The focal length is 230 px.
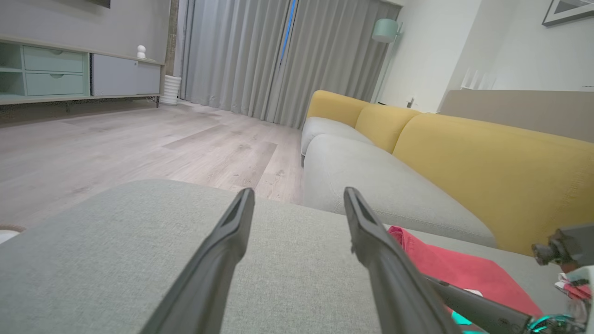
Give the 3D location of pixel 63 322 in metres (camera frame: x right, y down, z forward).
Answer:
(-0.183, 0.114, 0.165)

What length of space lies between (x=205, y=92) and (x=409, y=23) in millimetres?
2958

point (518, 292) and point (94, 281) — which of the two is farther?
point (518, 292)

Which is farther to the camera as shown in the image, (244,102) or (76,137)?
(244,102)

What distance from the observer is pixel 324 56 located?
130.44 inches

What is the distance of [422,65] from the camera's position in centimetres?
212.5

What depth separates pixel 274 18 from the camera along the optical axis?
316.0cm

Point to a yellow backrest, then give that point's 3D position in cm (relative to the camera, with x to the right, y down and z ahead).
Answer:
[487,171], at (71.0, -2.2, 82.6)

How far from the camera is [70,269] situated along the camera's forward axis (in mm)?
208

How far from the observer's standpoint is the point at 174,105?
2978 millimetres

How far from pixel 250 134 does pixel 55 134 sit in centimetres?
156.0

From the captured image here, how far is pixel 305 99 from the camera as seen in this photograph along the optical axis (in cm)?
351.4

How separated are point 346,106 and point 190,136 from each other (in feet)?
5.760

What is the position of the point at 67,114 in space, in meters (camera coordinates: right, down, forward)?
(-1.735, -0.474, 1.639)

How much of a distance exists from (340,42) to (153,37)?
243.3cm

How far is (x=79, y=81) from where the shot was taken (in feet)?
5.066

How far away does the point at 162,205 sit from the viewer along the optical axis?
1.129 feet

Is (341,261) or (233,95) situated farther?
(233,95)

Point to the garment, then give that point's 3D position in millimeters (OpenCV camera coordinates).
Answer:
(445, 272), at (187, 119, 278)
